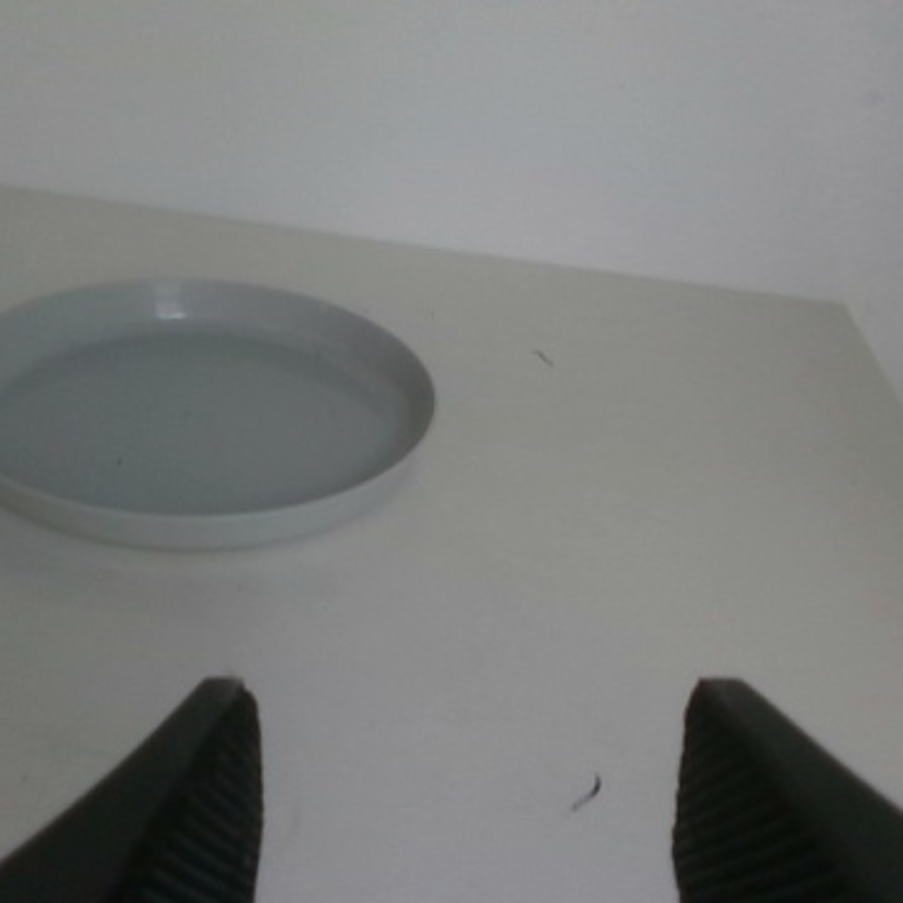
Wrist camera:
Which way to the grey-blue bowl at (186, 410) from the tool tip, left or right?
Should be left.

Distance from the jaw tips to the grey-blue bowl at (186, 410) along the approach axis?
That'd be 327 mm.

